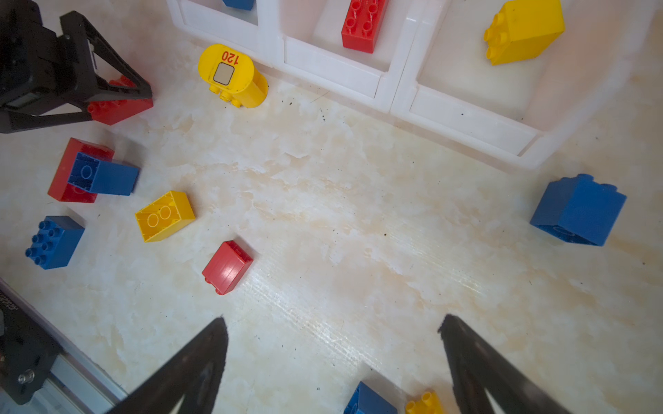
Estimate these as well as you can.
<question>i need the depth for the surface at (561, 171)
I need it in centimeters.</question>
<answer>20.2 cm</answer>
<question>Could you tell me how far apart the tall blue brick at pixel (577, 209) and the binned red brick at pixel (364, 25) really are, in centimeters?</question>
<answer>22.2 cm</answer>
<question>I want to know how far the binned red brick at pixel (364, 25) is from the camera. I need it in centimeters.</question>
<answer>21.4 cm</answer>
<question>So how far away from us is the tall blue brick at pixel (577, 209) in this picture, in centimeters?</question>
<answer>17.0 cm</answer>
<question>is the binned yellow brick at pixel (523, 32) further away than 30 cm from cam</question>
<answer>no</answer>
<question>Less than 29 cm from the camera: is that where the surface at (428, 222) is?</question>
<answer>yes</answer>
